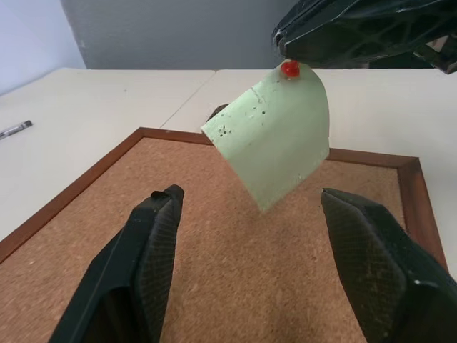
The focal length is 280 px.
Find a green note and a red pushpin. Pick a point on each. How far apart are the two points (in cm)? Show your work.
Green note: at (275, 139), depth: about 12.0 cm
Red pushpin: at (289, 69), depth: about 11.4 cm
Difference across the image: about 2.8 cm
Depth difference = 12.0 - 11.4 = 0.6 cm
Distance = sqrt(difference across the image^2 + depth difference^2) = sqrt(2.8^2 + 0.6^2) = 2.9 cm
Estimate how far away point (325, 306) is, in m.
0.15
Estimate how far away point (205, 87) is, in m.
0.46
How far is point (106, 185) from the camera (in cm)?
25.4
